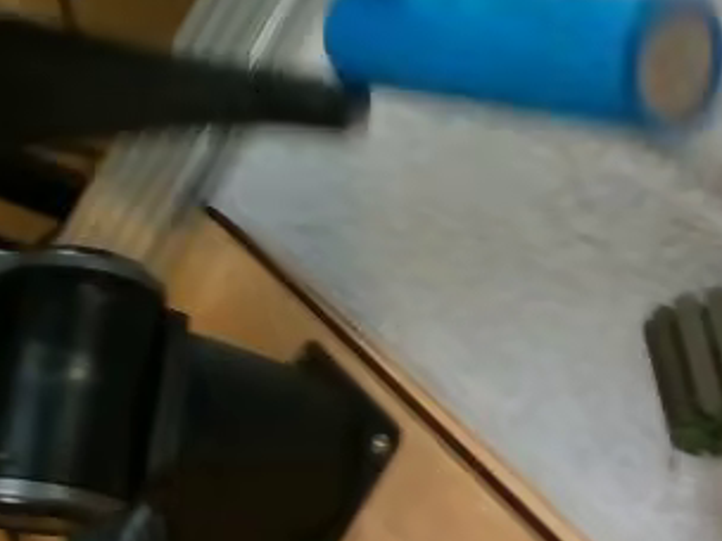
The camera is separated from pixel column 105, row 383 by 0.498 m.
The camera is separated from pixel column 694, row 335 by 0.446 m.
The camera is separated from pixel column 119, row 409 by 0.500 m.
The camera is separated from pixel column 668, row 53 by 0.174 m.
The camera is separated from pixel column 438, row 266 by 0.592 m.
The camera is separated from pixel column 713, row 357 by 0.442 m.
